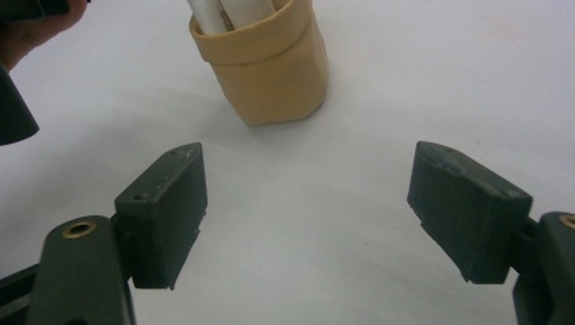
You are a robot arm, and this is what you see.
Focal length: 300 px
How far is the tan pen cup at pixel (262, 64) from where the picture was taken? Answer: The camera depth at the tan pen cup at pixel (262, 64) is 157 mm.
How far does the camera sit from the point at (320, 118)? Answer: Relative to the camera, the point at (320, 118) sits at a depth of 199 mm.
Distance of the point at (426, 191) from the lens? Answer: The depth of the point at (426, 191) is 92 mm.
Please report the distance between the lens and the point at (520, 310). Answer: Looking through the camera, the point at (520, 310) is about 67 mm away.
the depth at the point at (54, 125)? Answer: In camera coordinates, the point at (54, 125) has a depth of 290 mm.
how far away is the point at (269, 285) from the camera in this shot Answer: The point at (269, 285) has a depth from the camera of 148 mm.
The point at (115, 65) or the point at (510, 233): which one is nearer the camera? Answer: Looking at the point at (115, 65) and the point at (510, 233), the camera sits closer to the point at (510, 233).
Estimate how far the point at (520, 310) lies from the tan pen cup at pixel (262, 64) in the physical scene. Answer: From the tan pen cup at pixel (262, 64) to the point at (520, 310) it is 141 mm.
